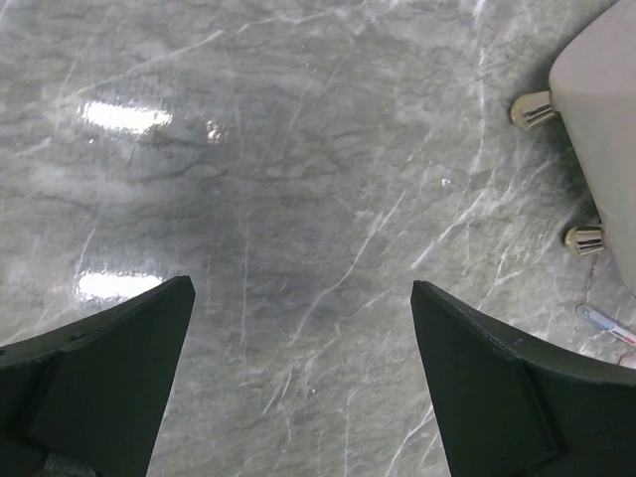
the surface at [625, 258] to the surface at [83, 21] dist - 36.0cm
spatial distance the surface at [420, 15] to the surface at [96, 374] - 26.2cm
the surface at [625, 258] depth (from camera) - 26.7cm
sensor-to-surface at [420, 15] distance - 24.5cm
